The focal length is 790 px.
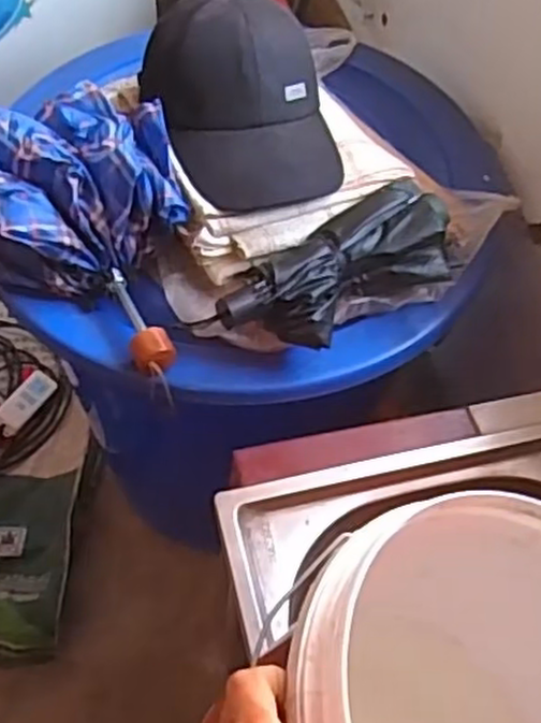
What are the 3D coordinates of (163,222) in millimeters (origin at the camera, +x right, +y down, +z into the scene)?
(-104, -135, 764)

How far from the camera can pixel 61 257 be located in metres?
0.746

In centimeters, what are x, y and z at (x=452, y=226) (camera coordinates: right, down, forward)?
(18.1, -13.5, 80.0)

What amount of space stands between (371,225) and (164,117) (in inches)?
9.05

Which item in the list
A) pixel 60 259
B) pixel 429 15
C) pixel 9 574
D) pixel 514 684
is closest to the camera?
pixel 514 684

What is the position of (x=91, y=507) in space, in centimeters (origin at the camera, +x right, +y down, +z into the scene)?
(-29.6, 24.1, 129.4)

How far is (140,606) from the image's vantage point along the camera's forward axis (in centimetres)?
129.4

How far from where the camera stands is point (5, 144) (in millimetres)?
742

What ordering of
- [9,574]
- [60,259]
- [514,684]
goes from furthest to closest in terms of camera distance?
[9,574], [60,259], [514,684]

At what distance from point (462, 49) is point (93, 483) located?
87.2 cm

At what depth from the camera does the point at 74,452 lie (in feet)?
4.633

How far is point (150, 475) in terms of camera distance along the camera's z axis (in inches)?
46.16

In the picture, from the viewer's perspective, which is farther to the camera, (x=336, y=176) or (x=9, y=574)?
(x=9, y=574)

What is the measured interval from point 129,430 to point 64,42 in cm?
75.1

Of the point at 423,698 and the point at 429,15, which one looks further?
the point at 429,15

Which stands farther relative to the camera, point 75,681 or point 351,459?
point 75,681

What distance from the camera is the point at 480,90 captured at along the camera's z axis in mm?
1010

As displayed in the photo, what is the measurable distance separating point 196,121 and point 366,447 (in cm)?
36.0

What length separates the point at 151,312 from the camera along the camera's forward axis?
75.6cm

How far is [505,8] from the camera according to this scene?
91.6 centimetres

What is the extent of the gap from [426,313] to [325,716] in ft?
1.641

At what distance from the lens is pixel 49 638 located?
46.85 inches

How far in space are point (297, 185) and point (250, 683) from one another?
0.503 meters
